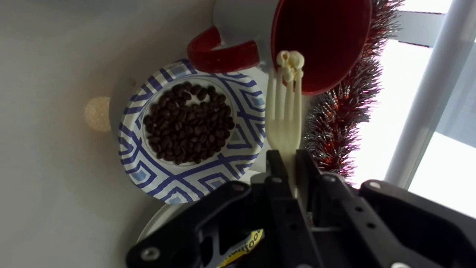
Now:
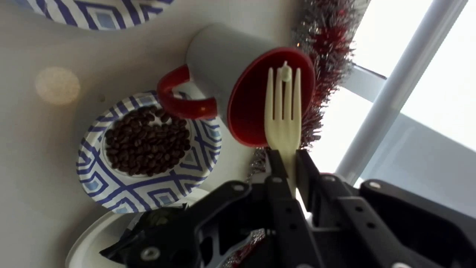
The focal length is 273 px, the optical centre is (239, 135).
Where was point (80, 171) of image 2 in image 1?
[124, 161]
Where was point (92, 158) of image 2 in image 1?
[133, 145]
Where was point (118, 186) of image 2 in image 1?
[167, 176]
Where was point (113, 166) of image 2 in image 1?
[158, 156]
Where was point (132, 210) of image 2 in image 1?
[186, 200]
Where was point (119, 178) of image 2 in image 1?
[166, 167]
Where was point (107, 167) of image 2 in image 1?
[152, 157]
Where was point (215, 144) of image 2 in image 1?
[261, 114]
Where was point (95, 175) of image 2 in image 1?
[140, 164]
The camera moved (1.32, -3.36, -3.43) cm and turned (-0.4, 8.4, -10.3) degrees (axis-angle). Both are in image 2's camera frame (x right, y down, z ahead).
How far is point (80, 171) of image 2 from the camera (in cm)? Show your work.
Same point in image 1: (124, 161)
Lens distortion: small
Corrected for the turn = (124, 161) rotated by (0.4, -8.4, 10.3) degrees = (71, 135)
Disparity in y = 135 - 171 = -36 px
Pixels from centre = 135 - 135 = 0 px
Depth = (focal length × move down - pixels from centre × move ahead) / disparity = (273 × (-3.36) - 0 × (-3.43)) / (-36) = (-917.28 - 0) / (-36) = -917.28 / (-36) = 25.5 cm
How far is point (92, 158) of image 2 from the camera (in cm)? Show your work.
Same point in image 1: (133, 145)
Lens distortion: small
Corrected for the turn = (133, 145) rotated by (0.4, -8.4, 10.3) degrees = (84, 119)
Disparity in y = 119 - 158 = -39 px
Pixels from centre = 119 - 135 = -16 px
Depth = (focal length × move down - pixels from centre × move ahead) / disparity = (273 × (-3.36) - (-16) × (-3.43)) / (-39) = (-917.28 - 54.88) / (-39) = -972.16 / (-39) = 24.9 cm
